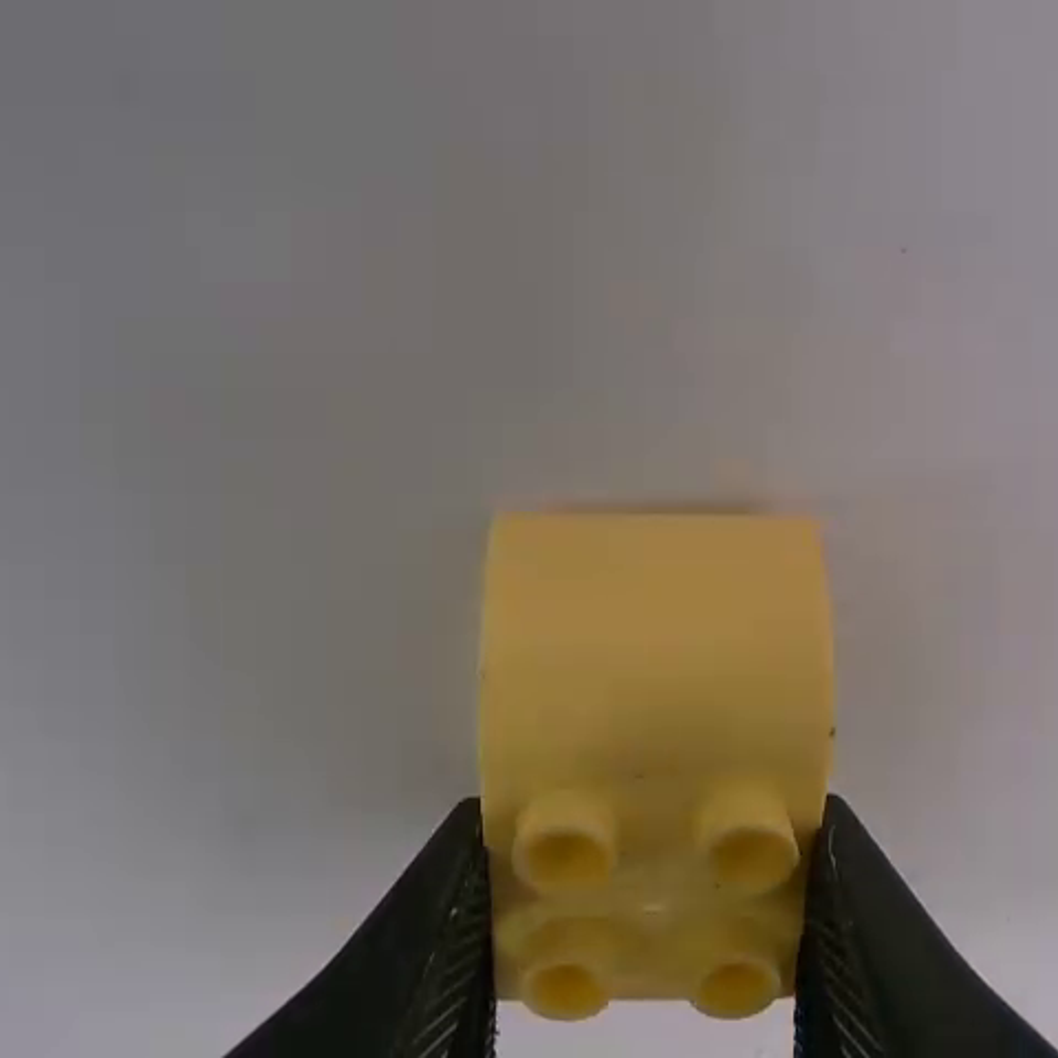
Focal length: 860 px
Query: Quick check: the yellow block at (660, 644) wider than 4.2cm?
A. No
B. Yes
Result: A.
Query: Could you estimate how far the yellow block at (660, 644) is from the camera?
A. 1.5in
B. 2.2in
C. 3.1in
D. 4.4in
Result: C.
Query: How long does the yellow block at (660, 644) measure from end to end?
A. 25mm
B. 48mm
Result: B.
